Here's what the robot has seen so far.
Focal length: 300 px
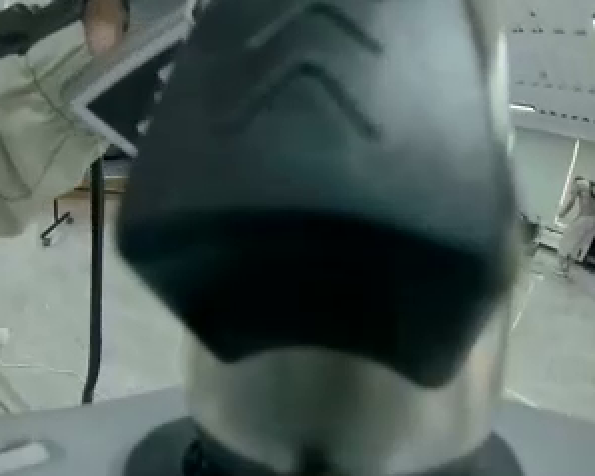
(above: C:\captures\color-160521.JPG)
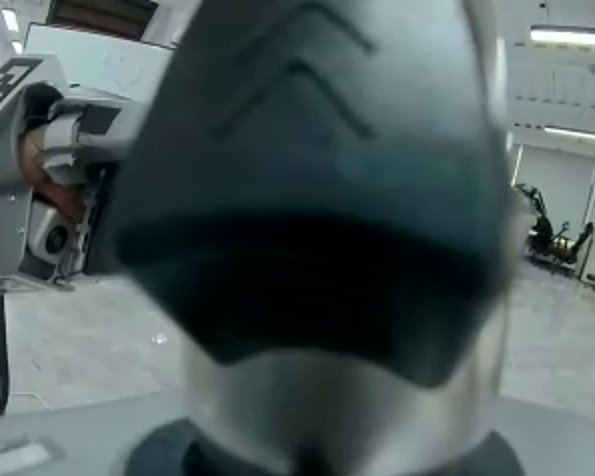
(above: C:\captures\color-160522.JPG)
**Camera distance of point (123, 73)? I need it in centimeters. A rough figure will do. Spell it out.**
One hundred seventy-nine centimetres

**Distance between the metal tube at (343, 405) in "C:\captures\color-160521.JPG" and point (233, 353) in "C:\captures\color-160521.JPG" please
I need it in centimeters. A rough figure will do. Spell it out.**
Four centimetres

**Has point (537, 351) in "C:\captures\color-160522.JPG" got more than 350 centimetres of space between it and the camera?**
No

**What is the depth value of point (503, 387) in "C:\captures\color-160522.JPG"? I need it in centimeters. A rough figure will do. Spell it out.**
One hundred thirty-five centimetres

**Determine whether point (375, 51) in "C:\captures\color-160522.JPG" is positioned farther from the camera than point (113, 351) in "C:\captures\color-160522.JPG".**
No

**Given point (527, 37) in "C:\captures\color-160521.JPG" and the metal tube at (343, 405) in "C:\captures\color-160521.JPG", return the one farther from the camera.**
Point (527, 37) in "C:\captures\color-160521.JPG"

